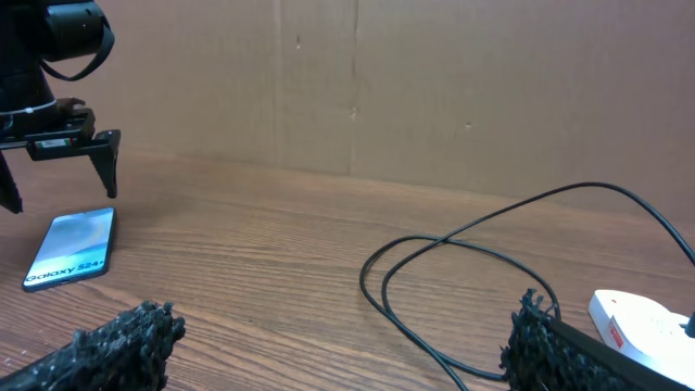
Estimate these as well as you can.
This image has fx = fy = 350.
closer to gripper tips (the white adapter at column 641, row 327, the phone at column 71, row 261) - the white adapter
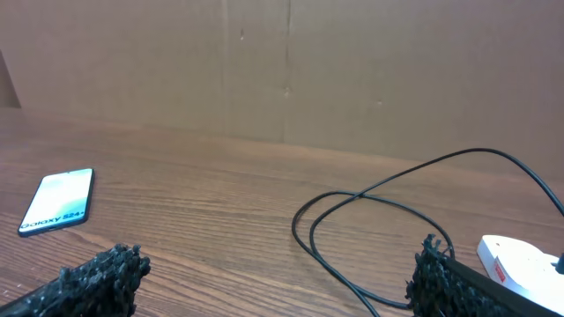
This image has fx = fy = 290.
closer to gripper tips (the white adapter at column 520, row 267, the phone at column 57, row 210) - the white adapter
